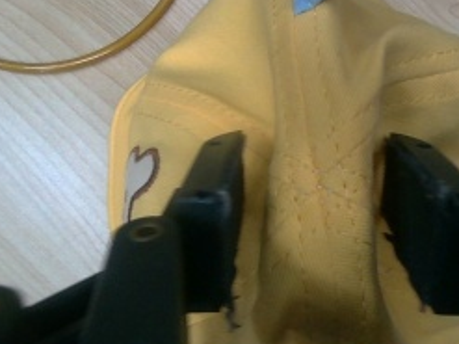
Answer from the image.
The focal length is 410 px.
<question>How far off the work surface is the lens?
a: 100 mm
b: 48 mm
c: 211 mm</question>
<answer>c</answer>
